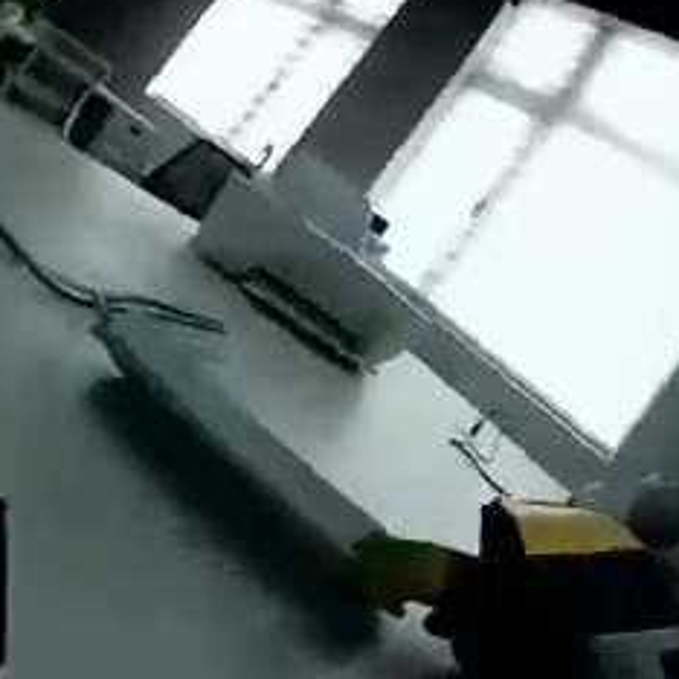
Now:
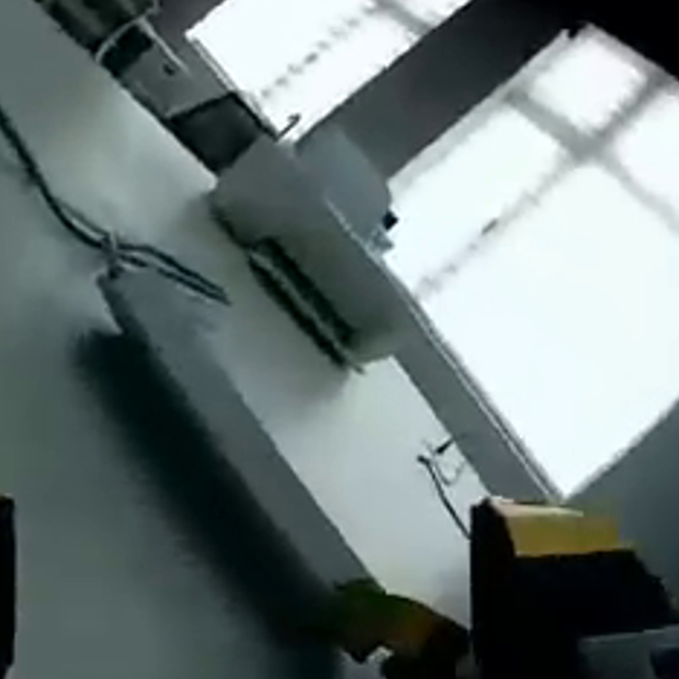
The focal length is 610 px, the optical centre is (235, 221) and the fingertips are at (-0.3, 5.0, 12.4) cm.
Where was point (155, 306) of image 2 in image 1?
[152, 346]
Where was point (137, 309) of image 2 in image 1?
[139, 352]
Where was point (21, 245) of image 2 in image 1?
[15, 315]
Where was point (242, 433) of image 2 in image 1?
[265, 451]
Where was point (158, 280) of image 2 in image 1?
[148, 321]
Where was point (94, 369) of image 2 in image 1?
[107, 414]
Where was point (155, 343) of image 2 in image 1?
[167, 384]
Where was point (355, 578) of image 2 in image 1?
[364, 538]
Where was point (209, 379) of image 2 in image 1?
[223, 407]
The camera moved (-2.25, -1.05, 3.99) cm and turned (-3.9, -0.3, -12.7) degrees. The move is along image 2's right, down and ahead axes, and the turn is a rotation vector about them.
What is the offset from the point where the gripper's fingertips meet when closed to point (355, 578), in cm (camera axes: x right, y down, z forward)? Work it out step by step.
In image 1: (364, 538)
Lens distortion: too large to triangulate
Depth: about 25.1 cm
Right of the camera: about 5.7 cm
Down from the camera: about 17.1 cm
Offset = (right, down, depth) - fingertips = (5.7, 17.1, 25.1) - (-0.3, 5.0, 12.4) = (6.0, 12.1, 12.7) cm
Between the fingers? no
